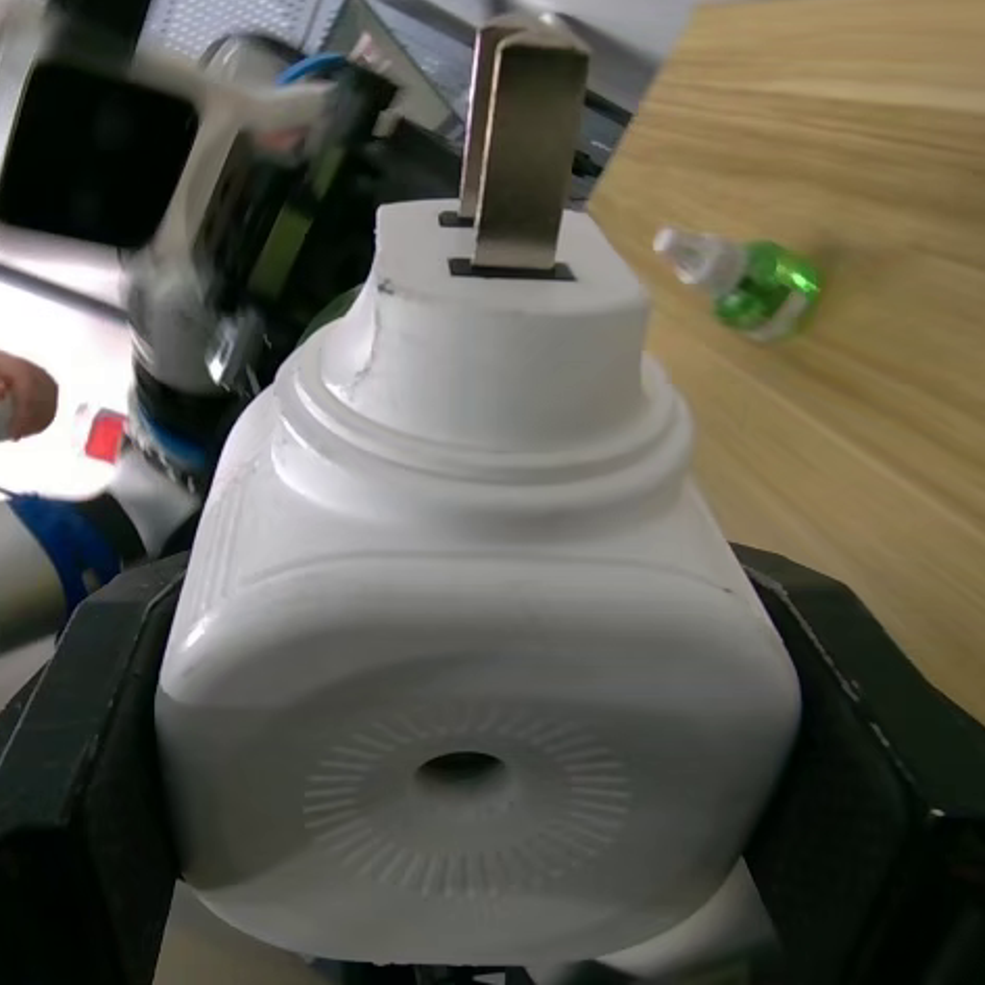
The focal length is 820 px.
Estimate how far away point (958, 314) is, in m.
0.319
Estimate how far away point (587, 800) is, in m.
0.074
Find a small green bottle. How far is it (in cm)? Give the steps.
Position in the image: (762, 286)
Endpoints: (656, 237), (807, 312)
Size in pixels = √((807 - 656)² + (312 - 237)²) = 169 px
True size ≈ 8.2 cm
Distance = focal length × true size / size in pixels = 820 × 8.2 / 169 = 39.8 cm
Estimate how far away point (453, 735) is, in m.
0.069
